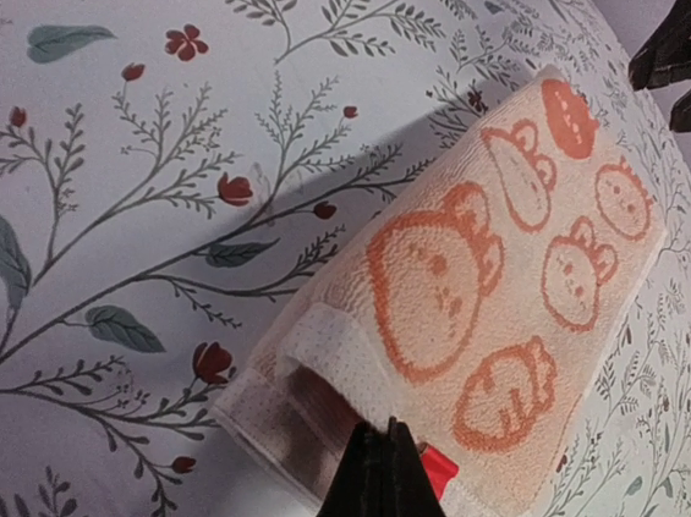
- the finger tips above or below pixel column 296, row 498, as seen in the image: above
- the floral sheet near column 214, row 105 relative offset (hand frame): left: 5.6 centimetres; up: 6.9 centimetres; forward: 7.2 centimetres
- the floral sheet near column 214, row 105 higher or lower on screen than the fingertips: higher
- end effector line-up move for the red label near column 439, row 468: right: 1.8 centimetres; down: 2.9 centimetres
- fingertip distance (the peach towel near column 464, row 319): 5.5 centimetres
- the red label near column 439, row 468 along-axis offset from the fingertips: 0.8 centimetres
